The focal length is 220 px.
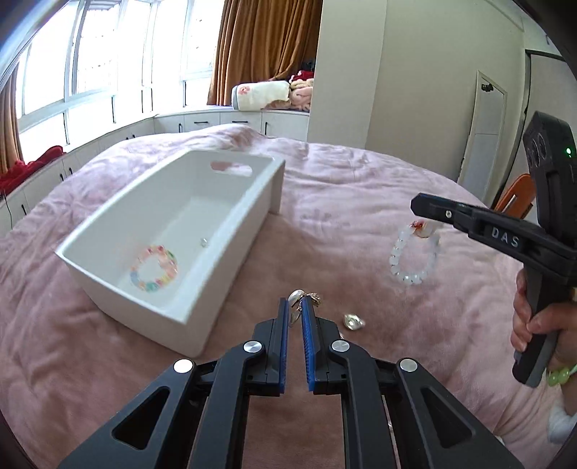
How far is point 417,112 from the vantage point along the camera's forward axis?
3.620 feet

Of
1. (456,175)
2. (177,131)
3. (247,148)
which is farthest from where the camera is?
(177,131)

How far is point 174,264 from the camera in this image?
0.892 feet

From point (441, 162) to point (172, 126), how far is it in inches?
90.09

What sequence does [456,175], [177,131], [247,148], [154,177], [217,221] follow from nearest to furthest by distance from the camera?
1. [154,177]
2. [217,221]
3. [247,148]
4. [456,175]
5. [177,131]

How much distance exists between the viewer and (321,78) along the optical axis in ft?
3.39

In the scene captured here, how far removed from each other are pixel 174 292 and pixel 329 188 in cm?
40.8

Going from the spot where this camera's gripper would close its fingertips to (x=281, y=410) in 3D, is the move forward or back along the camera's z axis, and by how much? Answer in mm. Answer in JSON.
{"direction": "forward", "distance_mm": 35}

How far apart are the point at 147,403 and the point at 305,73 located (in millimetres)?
2021

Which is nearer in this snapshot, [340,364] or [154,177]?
[340,364]

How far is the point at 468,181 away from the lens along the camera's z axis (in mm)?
1286

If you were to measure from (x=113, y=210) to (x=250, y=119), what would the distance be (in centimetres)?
165.2

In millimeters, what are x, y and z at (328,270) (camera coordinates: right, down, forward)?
(53, 30, 305)

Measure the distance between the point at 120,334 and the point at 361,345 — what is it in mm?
278

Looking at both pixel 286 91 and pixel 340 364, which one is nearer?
pixel 340 364

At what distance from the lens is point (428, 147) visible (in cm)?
125.0

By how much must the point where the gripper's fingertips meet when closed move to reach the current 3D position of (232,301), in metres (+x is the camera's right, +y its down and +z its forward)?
(-0.069, 0.026, 0.118)

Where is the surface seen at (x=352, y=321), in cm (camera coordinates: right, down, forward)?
(7.4, 8.8, 25.1)

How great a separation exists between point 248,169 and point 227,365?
35.2 cm

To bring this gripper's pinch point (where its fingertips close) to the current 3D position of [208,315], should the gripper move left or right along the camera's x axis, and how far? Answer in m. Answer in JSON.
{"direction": "left", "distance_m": 0.077}

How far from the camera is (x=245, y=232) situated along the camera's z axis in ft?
0.83

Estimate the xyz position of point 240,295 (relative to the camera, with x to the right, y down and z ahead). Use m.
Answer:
(-0.060, 0.056, 0.255)

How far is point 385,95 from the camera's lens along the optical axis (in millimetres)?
1067

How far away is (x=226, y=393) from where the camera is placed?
0.05 meters

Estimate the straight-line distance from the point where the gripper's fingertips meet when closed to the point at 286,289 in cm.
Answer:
14.3

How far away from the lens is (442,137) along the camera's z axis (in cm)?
118.3

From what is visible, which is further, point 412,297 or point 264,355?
point 412,297
